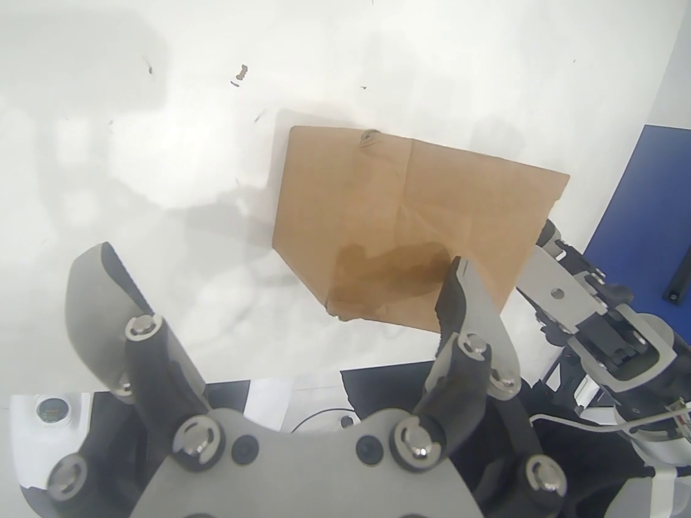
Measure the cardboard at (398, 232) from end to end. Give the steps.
Actual size ≈ 12.8 cm
Edge pixels: (278, 206), (524, 261)
Apparent size = √((524 − 278)² + (261 − 206)²) = 252 px
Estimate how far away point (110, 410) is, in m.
0.071
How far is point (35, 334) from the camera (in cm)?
15.7
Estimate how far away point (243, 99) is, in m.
0.159
